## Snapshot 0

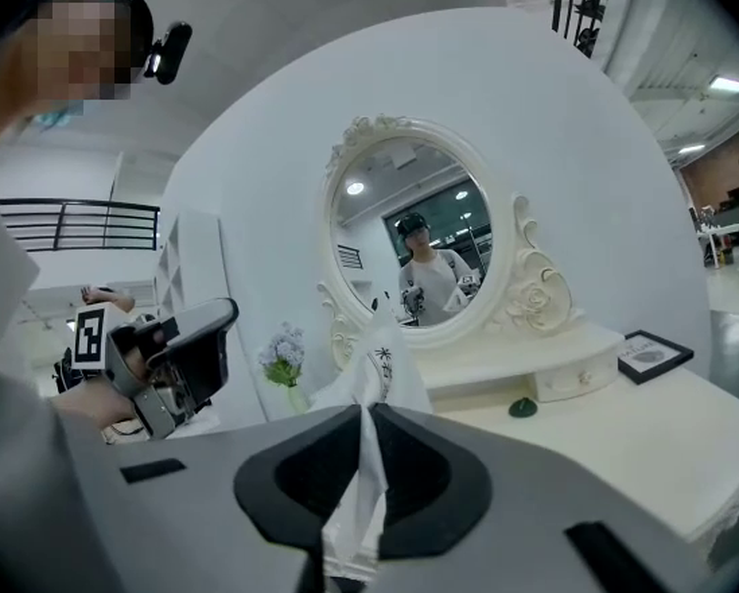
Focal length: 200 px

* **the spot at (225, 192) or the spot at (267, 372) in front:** spot at (267, 372)
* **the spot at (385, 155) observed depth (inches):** 22
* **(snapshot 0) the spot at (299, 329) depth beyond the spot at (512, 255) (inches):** 9
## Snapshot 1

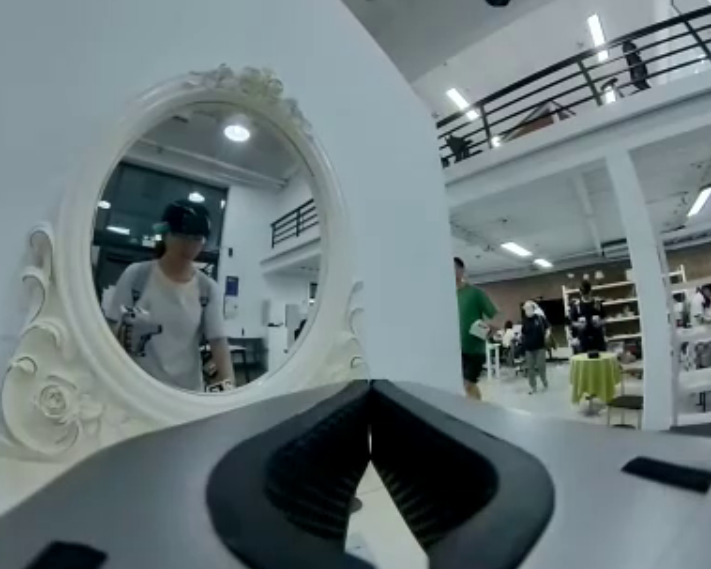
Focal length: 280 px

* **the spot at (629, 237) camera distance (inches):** 72
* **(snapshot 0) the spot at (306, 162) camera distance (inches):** 27
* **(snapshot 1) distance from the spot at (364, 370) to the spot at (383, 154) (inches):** 26
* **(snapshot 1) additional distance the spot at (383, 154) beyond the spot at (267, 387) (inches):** 14
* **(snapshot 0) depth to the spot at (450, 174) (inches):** 19
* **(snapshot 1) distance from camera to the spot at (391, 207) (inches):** 32
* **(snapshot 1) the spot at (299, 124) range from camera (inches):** 23
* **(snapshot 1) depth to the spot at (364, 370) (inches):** 26
